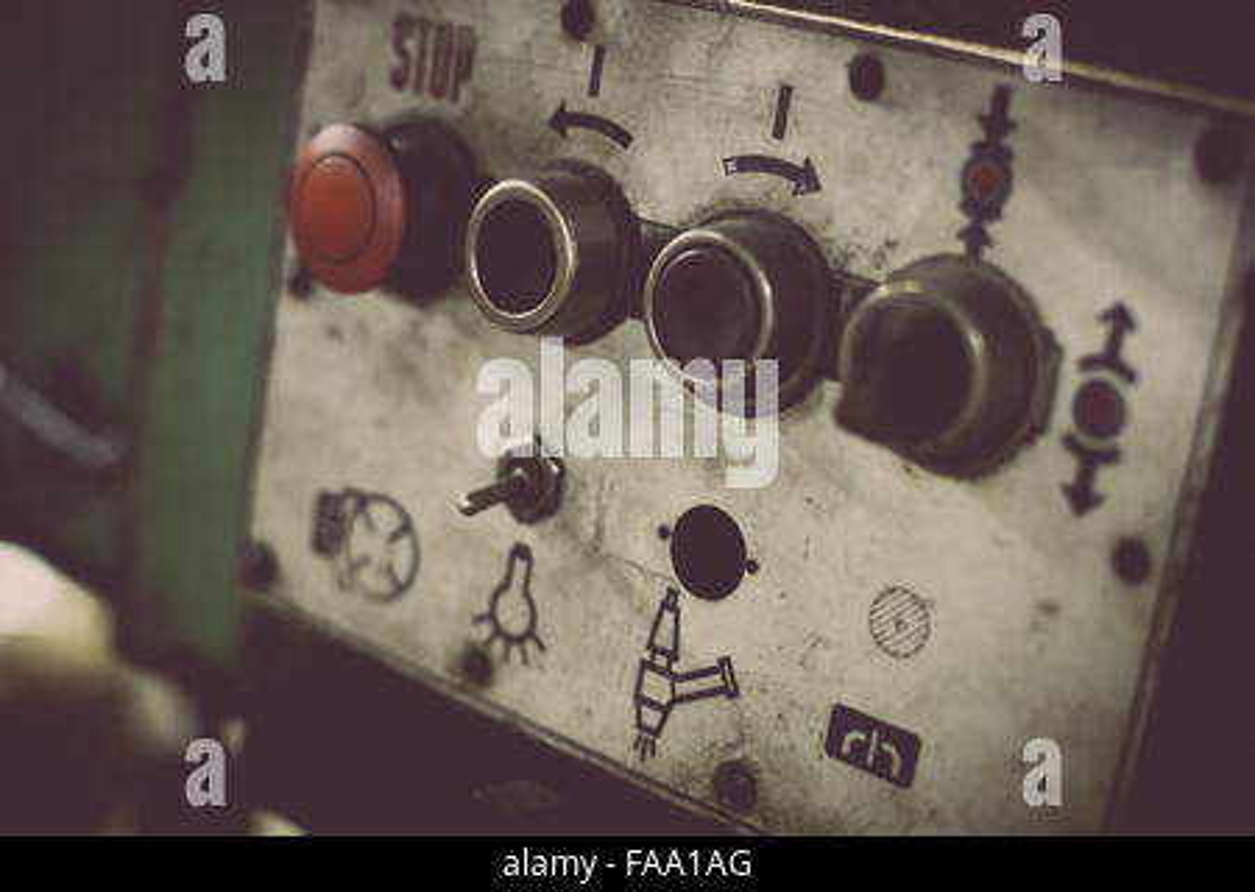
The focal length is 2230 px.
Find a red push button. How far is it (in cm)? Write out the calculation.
Position in the image: (347, 207)
Edge pixels: (338, 124), (352, 291)
Apparent size = √((352 − 338)² + (291 − 124)²) = 168 px
Actual size ≈ 3.6 cm
Depth = focal length × actual size ÷ apparent size = 2230 × 3.6 ÷ 168 = 47.8 cm
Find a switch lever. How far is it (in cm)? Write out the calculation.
Position in the image: (520, 486)
Edge pixels: (461, 511), (561, 466)
Apparent size = √((561 − 461)² + (511 − 466)²) = 110 px
Actual size ≈ 2.3 cm
Depth = focal length × actual size ÷ apparent size = 2230 × 2.3 ÷ 110 = 46.6 cm
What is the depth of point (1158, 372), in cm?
39.9
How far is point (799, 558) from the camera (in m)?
0.442
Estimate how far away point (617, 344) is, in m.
0.459
